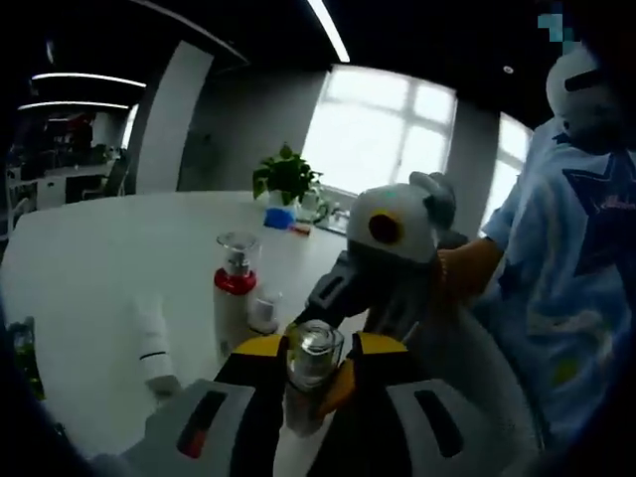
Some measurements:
Of the small jar at (262, 313) and the spot at pixel (268, 213), the camera is closer to the small jar at (262, 313).
Of the spot at pixel (197, 135) and the white tube at (154, 343), the camera is closer to the white tube at (154, 343).
Of the spot at pixel (339, 164) and the red-collared pump bottle at (237, 283), the camera is closer to the red-collared pump bottle at (237, 283).
